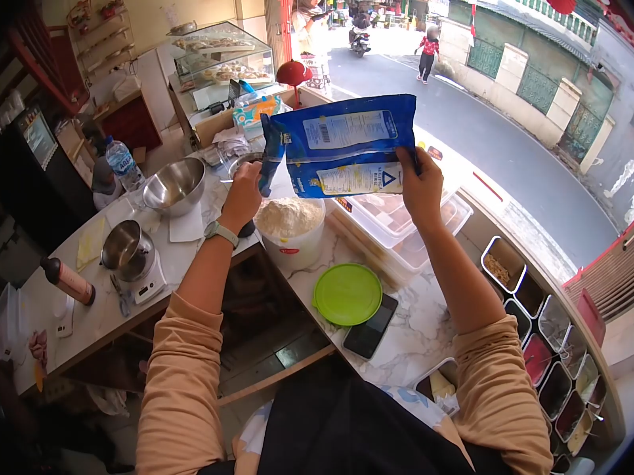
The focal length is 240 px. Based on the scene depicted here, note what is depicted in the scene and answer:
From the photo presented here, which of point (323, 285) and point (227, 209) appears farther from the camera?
point (323, 285)

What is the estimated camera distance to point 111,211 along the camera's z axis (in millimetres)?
727

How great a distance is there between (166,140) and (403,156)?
9.644 ft

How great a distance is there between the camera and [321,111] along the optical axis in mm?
338

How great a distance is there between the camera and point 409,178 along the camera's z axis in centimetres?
32.5

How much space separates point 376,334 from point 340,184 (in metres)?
0.346

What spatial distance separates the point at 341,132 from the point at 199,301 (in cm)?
31.6

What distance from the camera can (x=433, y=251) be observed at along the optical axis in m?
0.317

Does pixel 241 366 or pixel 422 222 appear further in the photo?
pixel 241 366

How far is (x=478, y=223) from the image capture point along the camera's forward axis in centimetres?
63.4

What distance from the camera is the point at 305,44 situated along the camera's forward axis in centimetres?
166.7

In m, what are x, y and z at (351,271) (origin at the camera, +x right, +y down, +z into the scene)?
(0.086, 0.085, 0.608)

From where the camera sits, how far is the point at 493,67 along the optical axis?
4.021m

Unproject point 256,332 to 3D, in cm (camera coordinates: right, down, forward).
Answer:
(-33.0, 51.8, 122.7)

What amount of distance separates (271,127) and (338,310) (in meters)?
0.416

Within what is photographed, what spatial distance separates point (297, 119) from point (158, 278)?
0.558 metres

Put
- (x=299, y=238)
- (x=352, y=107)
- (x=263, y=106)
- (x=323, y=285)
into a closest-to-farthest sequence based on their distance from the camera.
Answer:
(x=352, y=107)
(x=299, y=238)
(x=323, y=285)
(x=263, y=106)

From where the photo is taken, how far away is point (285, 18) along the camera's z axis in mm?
1795

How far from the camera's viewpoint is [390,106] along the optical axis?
280 mm

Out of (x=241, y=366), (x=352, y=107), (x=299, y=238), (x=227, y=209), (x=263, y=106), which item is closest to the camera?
(x=352, y=107)

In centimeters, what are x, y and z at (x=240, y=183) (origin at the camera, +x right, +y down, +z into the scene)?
(-13.1, -9.2, 39.6)

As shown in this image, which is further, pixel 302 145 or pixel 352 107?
pixel 302 145

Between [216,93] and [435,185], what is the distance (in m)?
1.297
